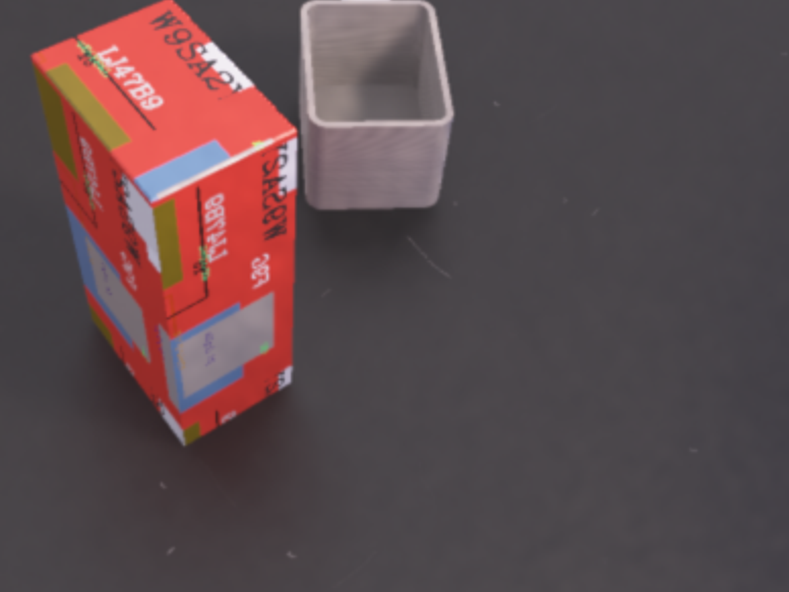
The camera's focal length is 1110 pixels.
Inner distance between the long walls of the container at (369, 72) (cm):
6.6
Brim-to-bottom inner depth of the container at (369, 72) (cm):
6.0
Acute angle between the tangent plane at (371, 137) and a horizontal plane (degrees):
89
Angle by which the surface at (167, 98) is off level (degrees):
0
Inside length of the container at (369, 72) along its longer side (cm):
8.9
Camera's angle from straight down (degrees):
36
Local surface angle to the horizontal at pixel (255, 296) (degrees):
90
